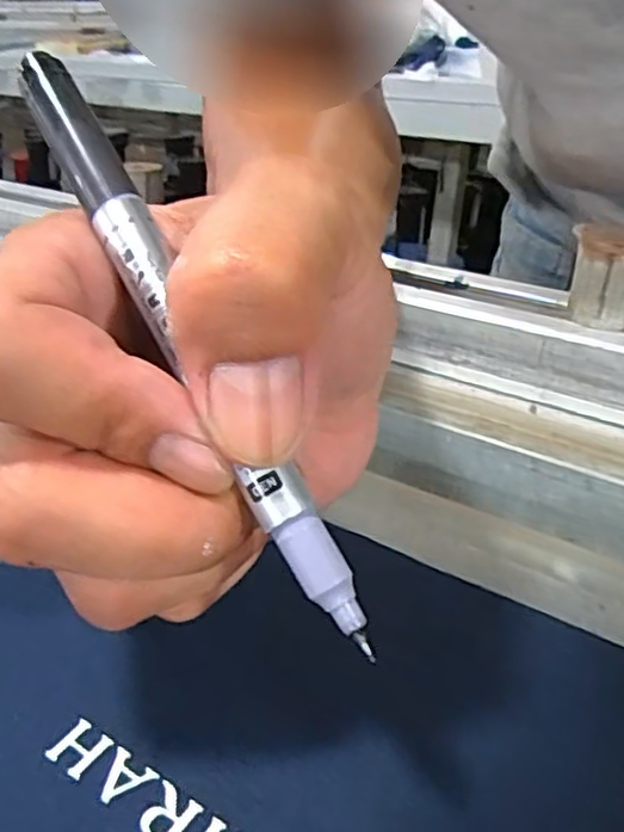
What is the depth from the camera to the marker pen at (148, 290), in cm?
13.9
